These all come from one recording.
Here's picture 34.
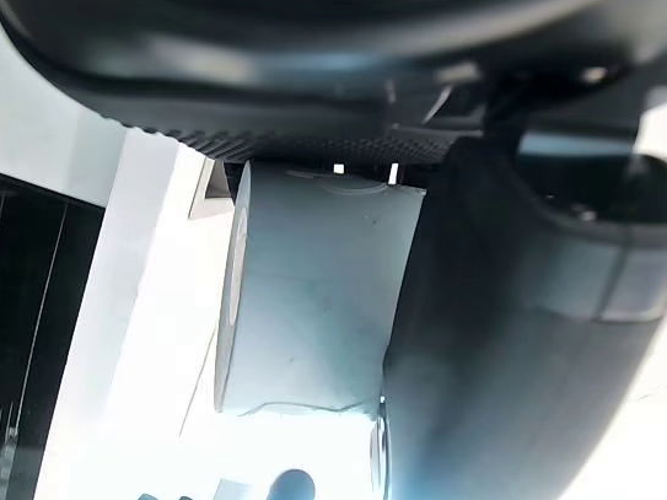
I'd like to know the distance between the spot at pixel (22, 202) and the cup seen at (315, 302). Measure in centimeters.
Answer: 35.9
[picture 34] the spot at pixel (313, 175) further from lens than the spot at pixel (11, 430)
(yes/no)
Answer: no
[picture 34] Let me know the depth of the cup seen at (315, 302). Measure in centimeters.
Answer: 8.6
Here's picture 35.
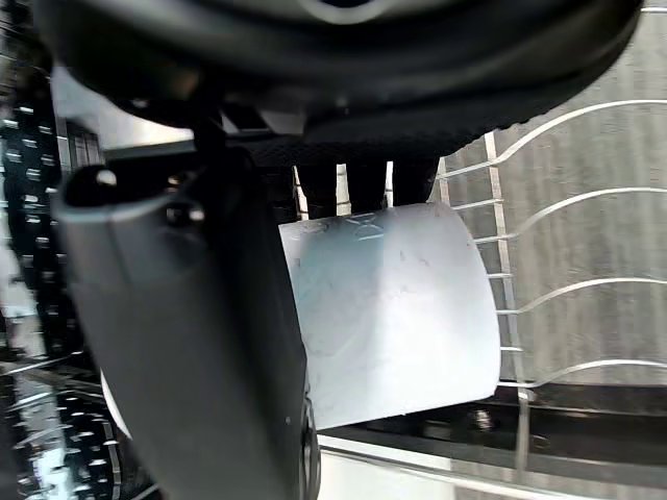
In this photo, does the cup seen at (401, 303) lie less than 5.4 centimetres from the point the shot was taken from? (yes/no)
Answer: no
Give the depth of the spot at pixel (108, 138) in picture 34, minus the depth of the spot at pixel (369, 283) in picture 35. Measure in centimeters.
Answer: 22.5
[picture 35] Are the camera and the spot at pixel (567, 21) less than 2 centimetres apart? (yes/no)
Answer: no
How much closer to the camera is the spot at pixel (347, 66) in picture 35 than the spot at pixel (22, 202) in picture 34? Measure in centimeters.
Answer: 26.8
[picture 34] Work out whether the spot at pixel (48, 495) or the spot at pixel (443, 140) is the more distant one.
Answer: spot at pixel (48, 495)
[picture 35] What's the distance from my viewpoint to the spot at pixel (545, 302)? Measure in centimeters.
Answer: 19.1
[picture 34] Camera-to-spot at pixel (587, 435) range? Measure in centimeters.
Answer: 5.2
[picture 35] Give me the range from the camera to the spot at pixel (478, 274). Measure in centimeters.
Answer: 8.5
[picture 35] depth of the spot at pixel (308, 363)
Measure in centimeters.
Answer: 7.9
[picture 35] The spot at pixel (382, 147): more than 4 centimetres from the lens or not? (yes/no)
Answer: yes
